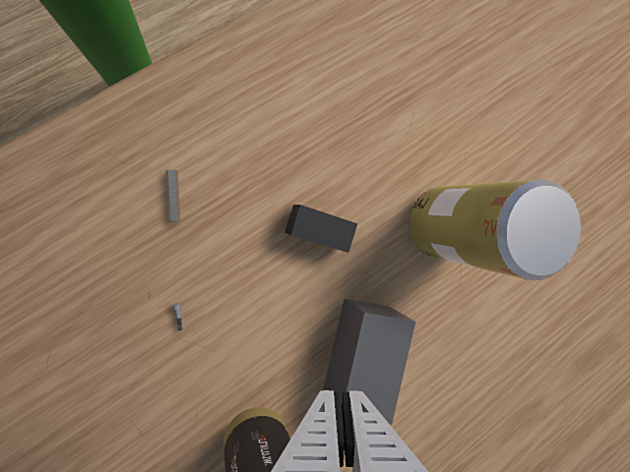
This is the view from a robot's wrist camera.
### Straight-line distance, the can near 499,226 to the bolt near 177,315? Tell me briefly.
I get 24.1 cm.

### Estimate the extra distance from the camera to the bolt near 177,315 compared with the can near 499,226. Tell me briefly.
Around 6.2 cm deeper.

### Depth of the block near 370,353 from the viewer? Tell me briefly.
31.9 cm, roughly.

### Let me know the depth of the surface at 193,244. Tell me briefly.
32.4 cm.

